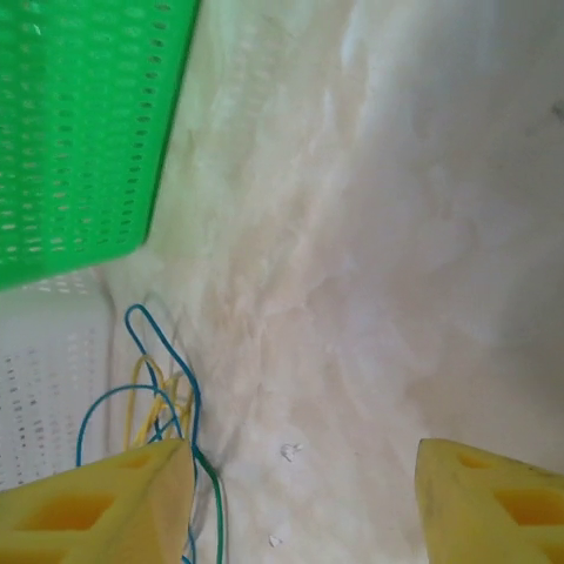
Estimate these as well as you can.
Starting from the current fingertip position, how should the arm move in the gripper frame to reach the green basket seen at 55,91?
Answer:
9.8 cm to the left, then 6.3 cm up, then 12.8 cm forward
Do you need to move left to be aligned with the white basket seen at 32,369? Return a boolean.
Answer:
True
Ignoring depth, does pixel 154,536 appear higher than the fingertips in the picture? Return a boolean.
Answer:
False
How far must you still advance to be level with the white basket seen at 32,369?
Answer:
20.5 cm
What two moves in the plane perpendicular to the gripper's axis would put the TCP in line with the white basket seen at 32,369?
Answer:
19.5 cm to the left, then 12.6 cm down
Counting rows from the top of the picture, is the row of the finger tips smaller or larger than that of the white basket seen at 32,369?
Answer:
Larger
